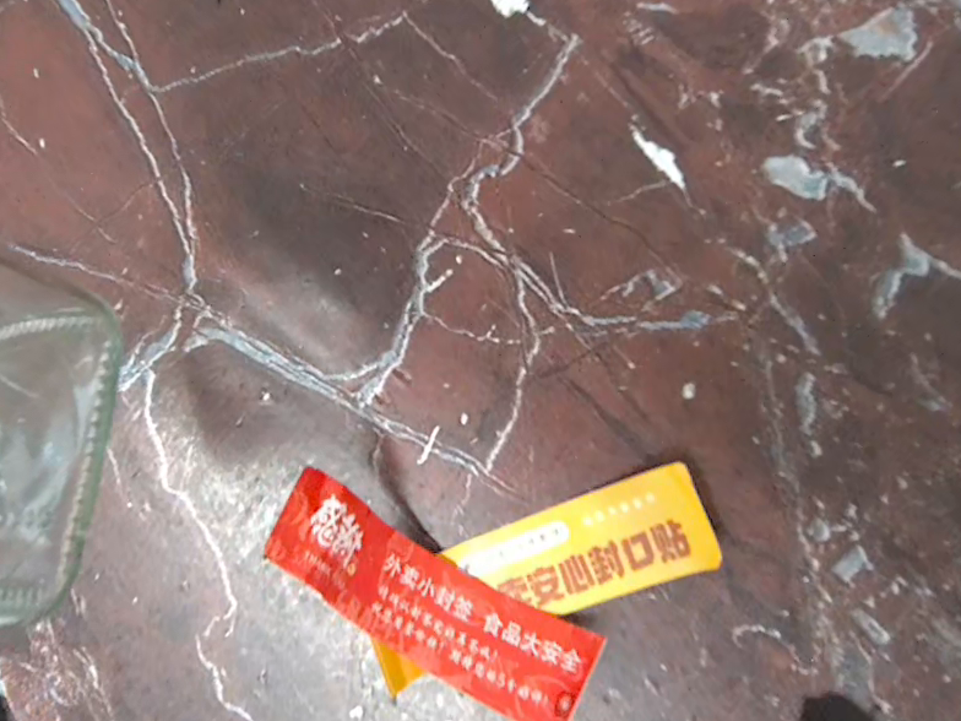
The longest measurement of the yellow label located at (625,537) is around 0.049 metres.
